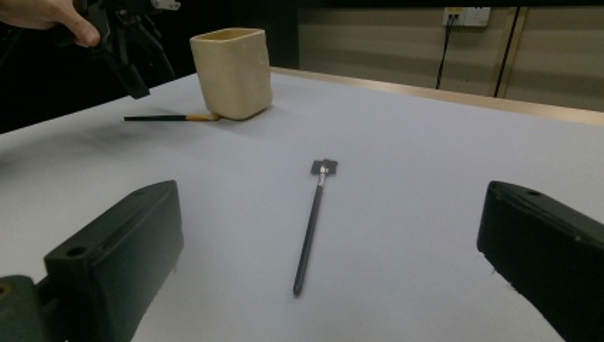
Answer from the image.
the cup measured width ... 9.4 centimeters.
